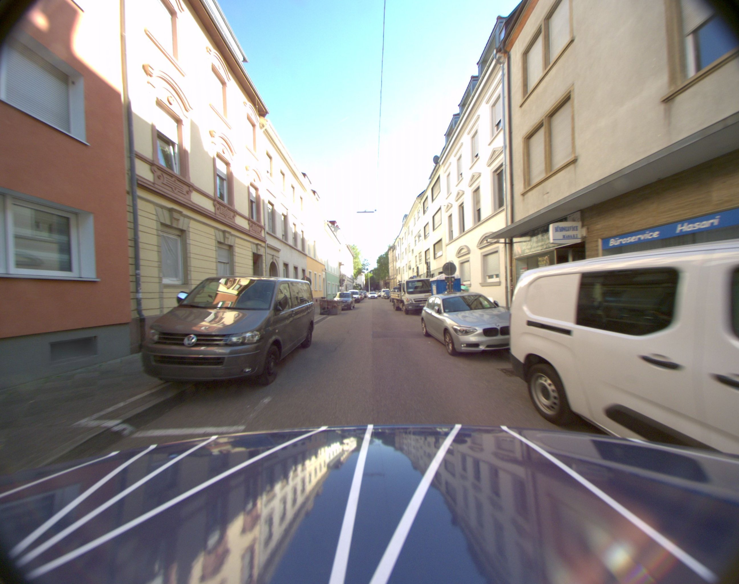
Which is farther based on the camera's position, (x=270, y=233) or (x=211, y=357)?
(x=270, y=233)

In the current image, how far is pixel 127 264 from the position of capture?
20.6ft

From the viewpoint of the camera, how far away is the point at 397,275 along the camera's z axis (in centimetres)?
6154

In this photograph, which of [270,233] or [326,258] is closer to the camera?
[270,233]

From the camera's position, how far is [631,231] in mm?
5915

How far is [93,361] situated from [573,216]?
1228 centimetres

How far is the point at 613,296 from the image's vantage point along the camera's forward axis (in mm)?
2114

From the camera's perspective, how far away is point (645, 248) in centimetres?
565

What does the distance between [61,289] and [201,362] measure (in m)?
3.71

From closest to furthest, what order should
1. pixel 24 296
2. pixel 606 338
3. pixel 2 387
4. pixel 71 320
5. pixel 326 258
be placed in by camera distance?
1. pixel 606 338
2. pixel 2 387
3. pixel 24 296
4. pixel 71 320
5. pixel 326 258

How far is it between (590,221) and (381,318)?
10459 mm

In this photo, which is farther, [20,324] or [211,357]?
[20,324]

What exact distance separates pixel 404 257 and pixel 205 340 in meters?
48.7

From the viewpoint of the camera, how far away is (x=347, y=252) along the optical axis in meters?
63.1

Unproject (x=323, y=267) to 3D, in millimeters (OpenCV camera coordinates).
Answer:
(-5657, -3243, 30743)

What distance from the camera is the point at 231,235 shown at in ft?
35.4

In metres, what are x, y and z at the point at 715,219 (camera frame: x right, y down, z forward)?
(5.91, -1.29, 4.46)

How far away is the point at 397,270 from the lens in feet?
202

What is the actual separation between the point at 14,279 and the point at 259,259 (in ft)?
31.3

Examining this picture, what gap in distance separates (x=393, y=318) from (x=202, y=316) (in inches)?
469

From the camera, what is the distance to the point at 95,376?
514 cm

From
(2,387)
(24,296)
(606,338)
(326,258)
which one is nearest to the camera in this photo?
(606,338)

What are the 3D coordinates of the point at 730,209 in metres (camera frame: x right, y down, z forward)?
(5.91, -1.40, 4.27)
